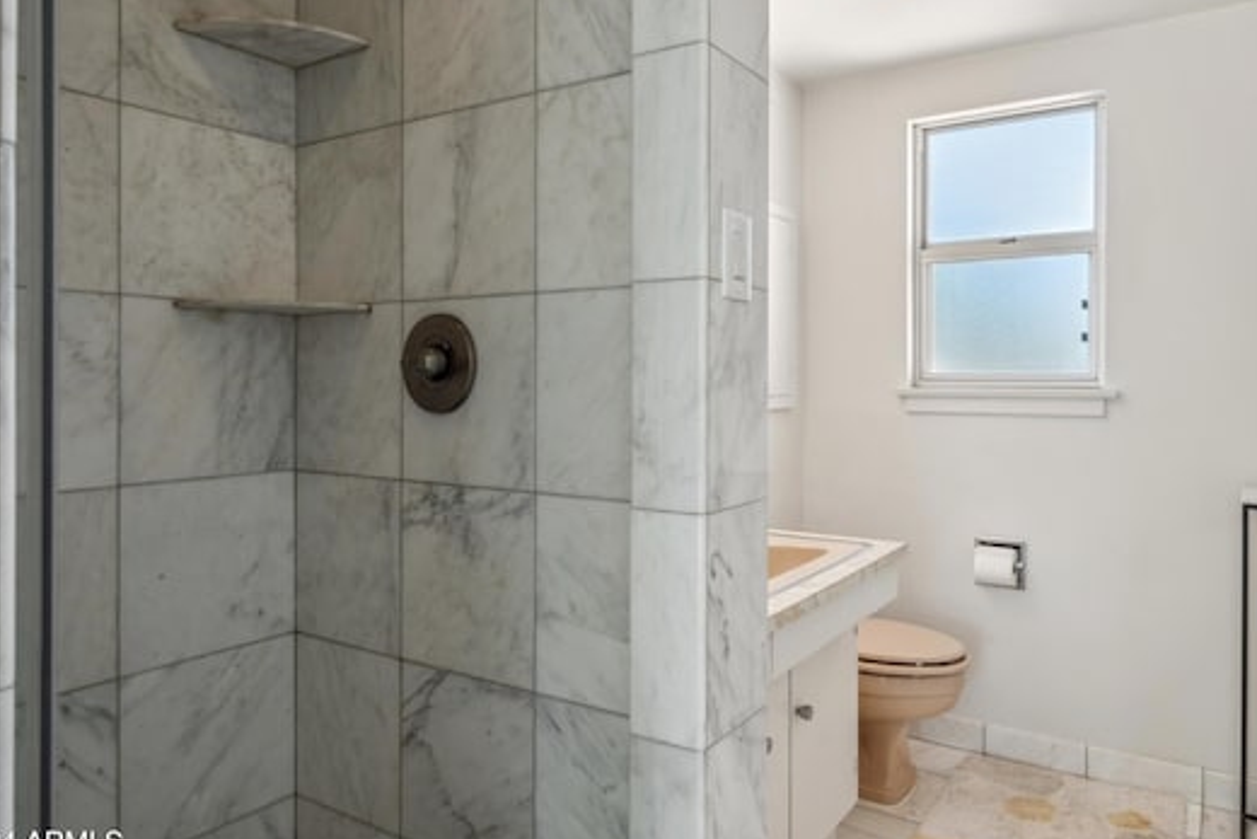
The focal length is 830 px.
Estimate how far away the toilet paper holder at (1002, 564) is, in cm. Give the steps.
Edges: (972, 564), (1026, 564)
Real size ≈ 18.0 cm
Apparent size = 1026 - 972 = 54 px
Distance = focal length * real size / apparent size = 830 * 18.0 / 54 = 276.7 cm
